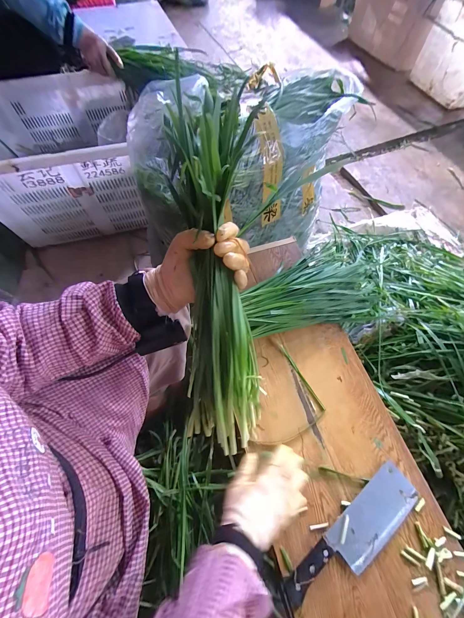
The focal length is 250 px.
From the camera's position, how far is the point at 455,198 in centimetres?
113.0

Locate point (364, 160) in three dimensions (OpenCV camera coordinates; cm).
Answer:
(64.8, -72.6, 121.3)

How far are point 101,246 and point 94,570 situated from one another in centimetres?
99.0

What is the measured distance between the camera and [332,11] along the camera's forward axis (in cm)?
180.8

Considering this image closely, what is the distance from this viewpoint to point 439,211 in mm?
1088

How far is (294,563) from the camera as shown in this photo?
40.5 centimetres

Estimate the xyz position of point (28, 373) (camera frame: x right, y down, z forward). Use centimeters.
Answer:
(-24.7, 7.9, 30.2)

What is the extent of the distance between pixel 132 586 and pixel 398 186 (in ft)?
5.033

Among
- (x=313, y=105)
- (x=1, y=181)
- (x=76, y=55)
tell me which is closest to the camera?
(x=313, y=105)

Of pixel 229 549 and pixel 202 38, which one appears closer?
pixel 229 549

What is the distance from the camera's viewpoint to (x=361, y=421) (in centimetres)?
50.2

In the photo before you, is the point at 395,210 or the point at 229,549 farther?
the point at 395,210

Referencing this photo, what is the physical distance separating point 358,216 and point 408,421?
0.826m

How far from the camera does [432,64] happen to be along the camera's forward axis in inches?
57.04

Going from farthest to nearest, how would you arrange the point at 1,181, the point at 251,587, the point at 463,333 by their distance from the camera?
the point at 1,181
the point at 463,333
the point at 251,587

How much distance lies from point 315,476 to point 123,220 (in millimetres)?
980

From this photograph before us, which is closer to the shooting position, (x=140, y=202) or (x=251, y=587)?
(x=251, y=587)

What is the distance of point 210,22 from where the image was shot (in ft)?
6.073

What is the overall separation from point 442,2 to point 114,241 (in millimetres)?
2016

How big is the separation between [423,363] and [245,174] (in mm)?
605

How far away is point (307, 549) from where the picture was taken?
413 millimetres

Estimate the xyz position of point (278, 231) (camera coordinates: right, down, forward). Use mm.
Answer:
(136, -226, 724)

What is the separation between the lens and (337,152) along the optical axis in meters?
1.209
